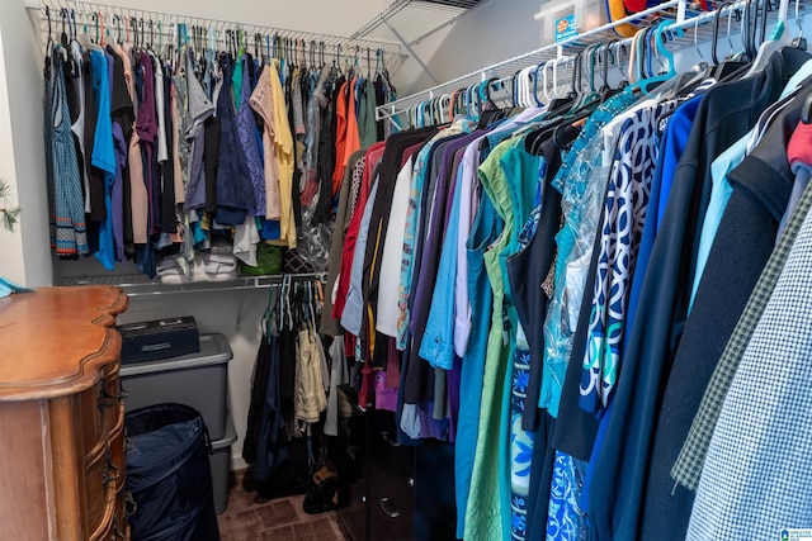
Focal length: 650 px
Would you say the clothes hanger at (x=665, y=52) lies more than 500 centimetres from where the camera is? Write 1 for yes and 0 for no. 0
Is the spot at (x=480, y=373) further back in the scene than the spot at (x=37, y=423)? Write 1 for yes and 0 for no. 1
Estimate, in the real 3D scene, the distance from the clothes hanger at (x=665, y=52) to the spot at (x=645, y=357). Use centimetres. 98
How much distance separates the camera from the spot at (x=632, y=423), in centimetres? 151
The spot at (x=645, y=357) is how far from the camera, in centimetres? 150
